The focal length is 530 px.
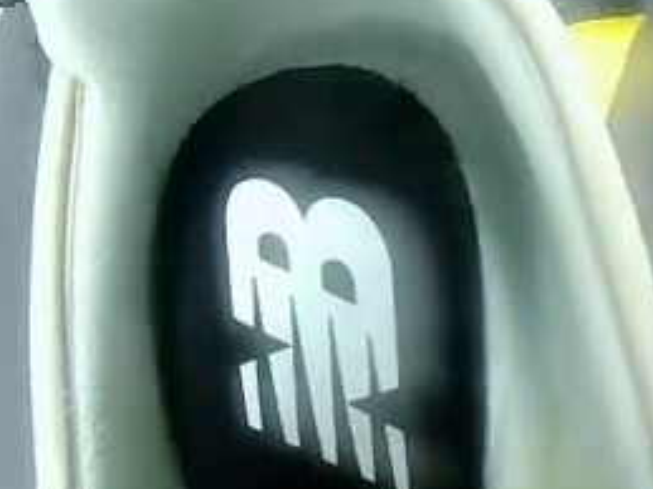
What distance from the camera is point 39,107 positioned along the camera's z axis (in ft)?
0.632

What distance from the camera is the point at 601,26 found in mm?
82

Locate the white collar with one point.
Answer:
[129, 265]

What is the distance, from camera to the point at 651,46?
0.416 feet

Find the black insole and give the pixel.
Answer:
(323, 328)

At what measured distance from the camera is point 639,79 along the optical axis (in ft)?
0.414

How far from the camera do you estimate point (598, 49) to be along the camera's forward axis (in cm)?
8.5

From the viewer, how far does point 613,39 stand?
3.28 inches

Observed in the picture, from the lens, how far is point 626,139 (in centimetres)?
12.4

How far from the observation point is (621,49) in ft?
0.279
